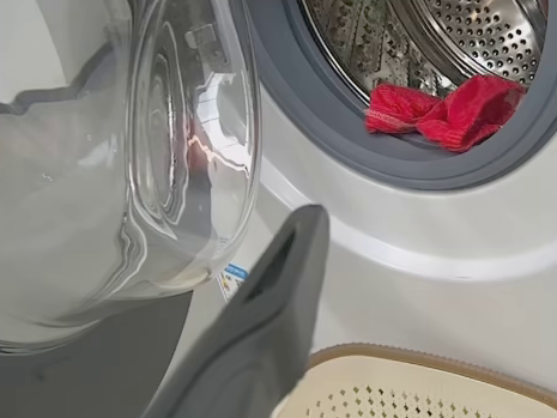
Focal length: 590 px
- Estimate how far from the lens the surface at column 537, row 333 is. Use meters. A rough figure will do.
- 0.45m
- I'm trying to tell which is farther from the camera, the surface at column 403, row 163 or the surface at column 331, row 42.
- The surface at column 331, row 42
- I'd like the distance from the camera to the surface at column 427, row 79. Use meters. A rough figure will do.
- 0.70m
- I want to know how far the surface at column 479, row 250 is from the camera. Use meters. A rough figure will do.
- 0.47m
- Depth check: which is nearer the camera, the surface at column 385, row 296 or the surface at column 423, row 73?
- The surface at column 385, row 296
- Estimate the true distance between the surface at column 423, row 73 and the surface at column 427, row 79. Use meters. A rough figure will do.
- 0.01m
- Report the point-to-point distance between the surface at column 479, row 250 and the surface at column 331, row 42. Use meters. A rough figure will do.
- 0.26m
